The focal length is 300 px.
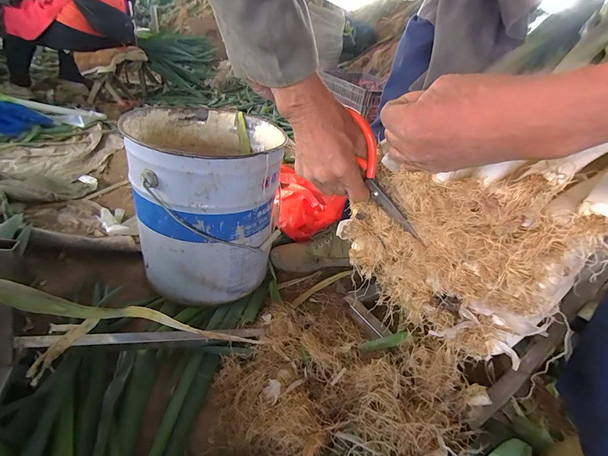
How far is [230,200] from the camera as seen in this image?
0.49 metres

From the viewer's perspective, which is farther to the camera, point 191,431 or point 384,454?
point 191,431

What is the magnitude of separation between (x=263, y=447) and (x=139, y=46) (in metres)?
1.76

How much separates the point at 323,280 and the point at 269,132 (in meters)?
0.36

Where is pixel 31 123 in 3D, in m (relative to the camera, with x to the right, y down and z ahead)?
(-0.915, -0.350, 1.013)

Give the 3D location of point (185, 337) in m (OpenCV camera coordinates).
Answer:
(-0.190, 0.175, 0.485)

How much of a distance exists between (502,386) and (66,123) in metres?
1.50

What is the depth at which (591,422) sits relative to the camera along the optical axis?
315 mm

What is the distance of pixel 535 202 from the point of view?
0.854 ft

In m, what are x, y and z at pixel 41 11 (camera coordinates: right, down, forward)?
(-0.872, -0.719, 1.003)

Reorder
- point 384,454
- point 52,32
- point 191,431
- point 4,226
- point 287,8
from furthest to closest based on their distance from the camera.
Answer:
1. point 52,32
2. point 4,226
3. point 191,431
4. point 384,454
5. point 287,8

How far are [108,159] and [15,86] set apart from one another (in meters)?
0.47

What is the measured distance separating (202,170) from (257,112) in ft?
4.66

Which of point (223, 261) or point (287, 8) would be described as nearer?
point (287, 8)

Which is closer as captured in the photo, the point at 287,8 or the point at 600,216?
the point at 600,216

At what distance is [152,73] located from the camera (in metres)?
1.92

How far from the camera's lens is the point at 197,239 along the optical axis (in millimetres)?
514

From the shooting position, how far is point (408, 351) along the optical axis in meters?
0.52

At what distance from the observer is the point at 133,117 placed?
0.55 meters

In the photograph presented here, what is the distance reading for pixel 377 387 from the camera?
1.384 feet

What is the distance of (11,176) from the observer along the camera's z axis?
0.75 m

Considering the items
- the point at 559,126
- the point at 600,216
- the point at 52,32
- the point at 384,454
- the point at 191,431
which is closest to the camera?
the point at 559,126

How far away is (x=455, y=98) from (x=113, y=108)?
1586 mm
